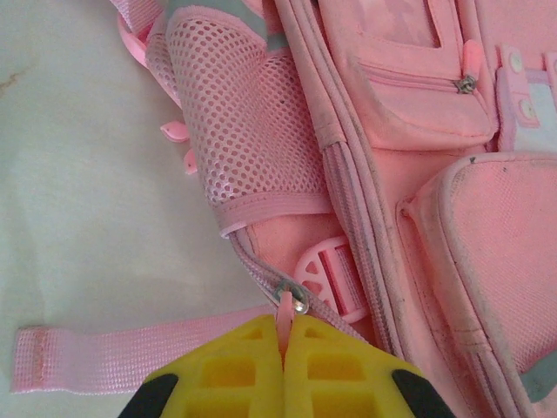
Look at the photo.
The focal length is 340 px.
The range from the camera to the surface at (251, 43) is 13.7 centimeters.
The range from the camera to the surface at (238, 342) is 7.6 centimeters.
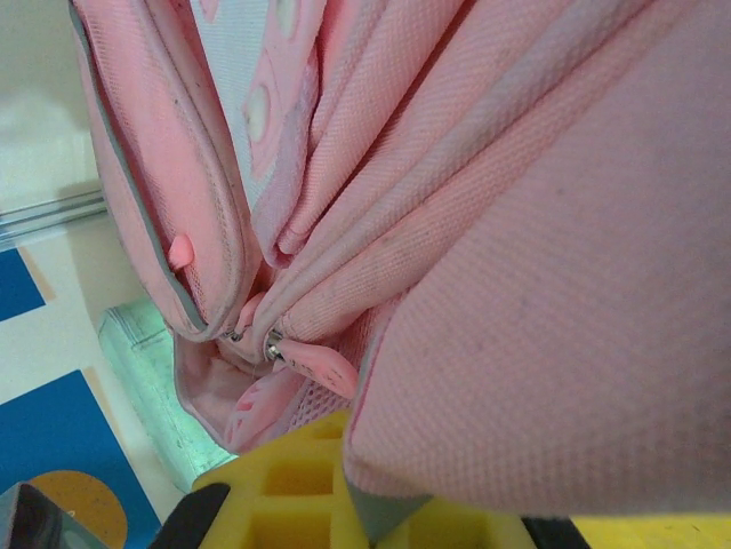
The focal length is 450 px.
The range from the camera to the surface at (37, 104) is 49.8 centimeters.
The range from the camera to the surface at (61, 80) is 48.5 centimeters.
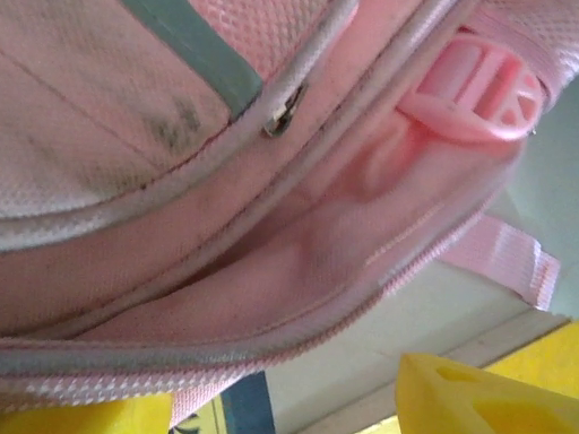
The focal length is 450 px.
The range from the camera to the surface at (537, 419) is 7.0 centimeters.
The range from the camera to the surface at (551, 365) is 19.4 centimeters.
